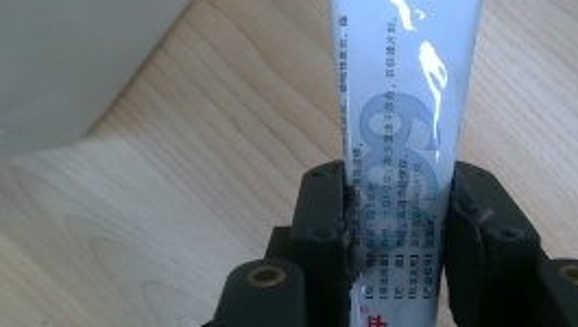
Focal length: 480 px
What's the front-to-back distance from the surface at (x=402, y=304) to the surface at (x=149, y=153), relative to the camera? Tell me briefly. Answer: Looks like 4.6 inches.
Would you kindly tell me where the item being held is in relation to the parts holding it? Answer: Between the two jaws
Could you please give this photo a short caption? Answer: Gripper holding a printed white tube
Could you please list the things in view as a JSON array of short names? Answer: ["white tube with printed text", "black gripper jaws", "light wood-grain surface", "pale grey object"]
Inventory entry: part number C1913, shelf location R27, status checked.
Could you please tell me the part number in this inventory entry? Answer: C1913
